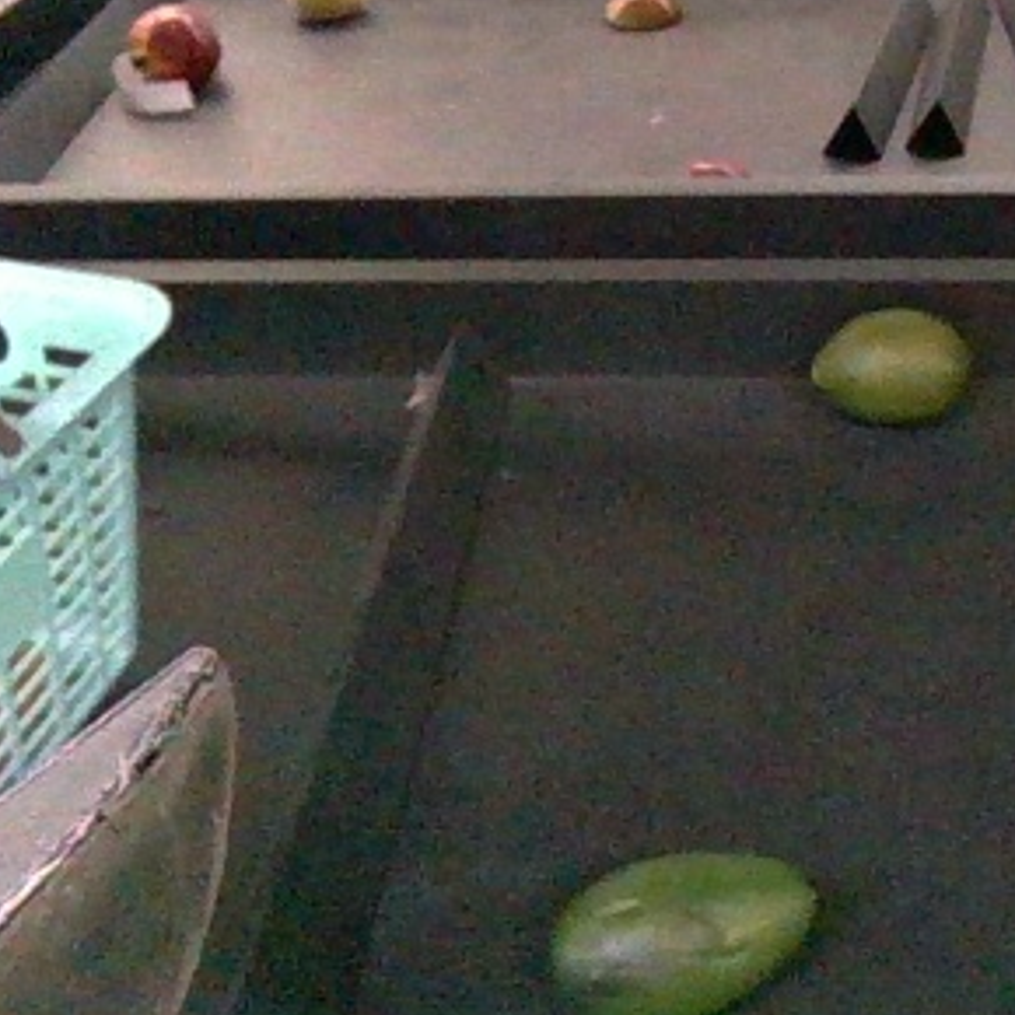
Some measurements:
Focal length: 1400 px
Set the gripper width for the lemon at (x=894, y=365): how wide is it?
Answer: ~3.6 inches
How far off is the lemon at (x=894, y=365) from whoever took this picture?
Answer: ~32.0 inches
